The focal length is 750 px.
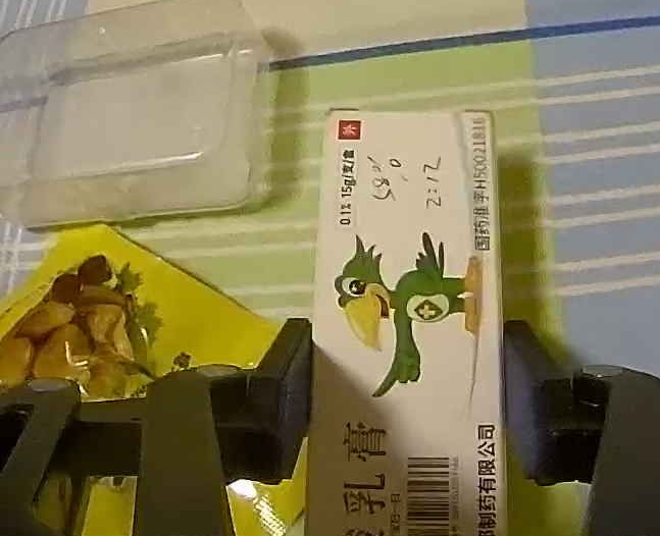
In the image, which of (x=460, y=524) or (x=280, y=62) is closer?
(x=460, y=524)

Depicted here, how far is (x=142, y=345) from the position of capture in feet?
0.618

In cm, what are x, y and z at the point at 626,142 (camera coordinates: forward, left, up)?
(18.3, -7.6, 3.1)

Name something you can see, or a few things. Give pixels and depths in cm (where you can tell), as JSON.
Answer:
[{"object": "yellow snack packet", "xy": [72, 327], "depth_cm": 19.1}, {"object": "white ointment box", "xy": [408, 266], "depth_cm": 14.0}, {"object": "clear plastic tub", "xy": [121, 102]}]

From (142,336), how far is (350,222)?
7.3 cm

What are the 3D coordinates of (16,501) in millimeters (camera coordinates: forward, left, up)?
(69, 31, -24)

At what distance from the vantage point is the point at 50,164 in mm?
228

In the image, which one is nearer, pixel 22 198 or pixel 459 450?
pixel 459 450

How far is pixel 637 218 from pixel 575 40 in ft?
0.179

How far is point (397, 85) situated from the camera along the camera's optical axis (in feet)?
0.673

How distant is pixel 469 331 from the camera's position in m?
0.136

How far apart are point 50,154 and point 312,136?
87 millimetres

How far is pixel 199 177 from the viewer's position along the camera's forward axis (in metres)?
0.202

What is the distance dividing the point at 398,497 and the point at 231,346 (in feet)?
0.231

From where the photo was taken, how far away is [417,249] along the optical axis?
0.141 metres

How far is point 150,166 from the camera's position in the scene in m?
0.199

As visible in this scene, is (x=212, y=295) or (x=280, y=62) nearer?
(x=212, y=295)

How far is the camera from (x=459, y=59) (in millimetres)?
202
